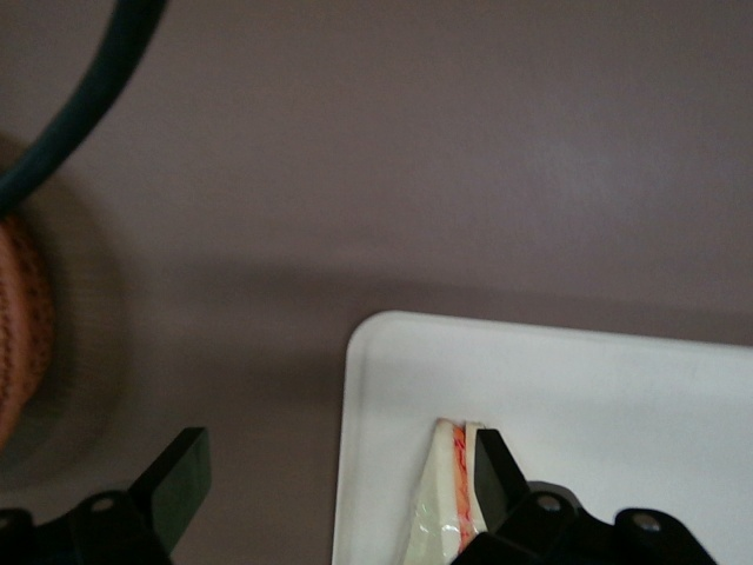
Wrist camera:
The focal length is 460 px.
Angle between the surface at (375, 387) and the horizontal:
3 deg
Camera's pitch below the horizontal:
80 deg
